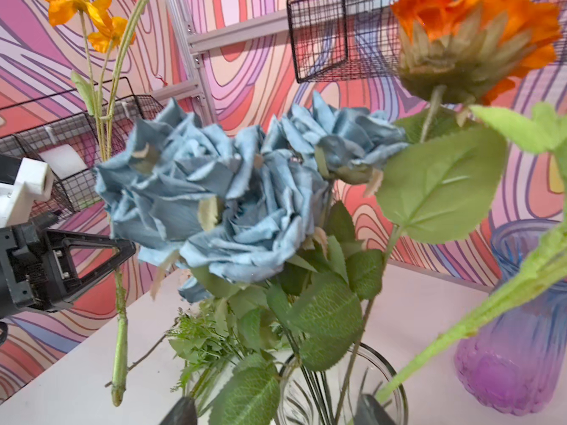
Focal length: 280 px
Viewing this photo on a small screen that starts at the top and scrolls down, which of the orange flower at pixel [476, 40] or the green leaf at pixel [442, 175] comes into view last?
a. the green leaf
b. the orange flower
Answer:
a
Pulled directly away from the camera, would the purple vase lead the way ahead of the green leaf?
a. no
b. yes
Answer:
b
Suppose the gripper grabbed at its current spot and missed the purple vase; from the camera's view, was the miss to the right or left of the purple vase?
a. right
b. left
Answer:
b
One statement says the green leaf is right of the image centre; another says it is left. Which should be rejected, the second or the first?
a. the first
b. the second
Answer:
b
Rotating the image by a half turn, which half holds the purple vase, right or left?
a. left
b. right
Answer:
a
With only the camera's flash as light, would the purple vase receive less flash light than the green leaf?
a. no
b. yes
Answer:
b
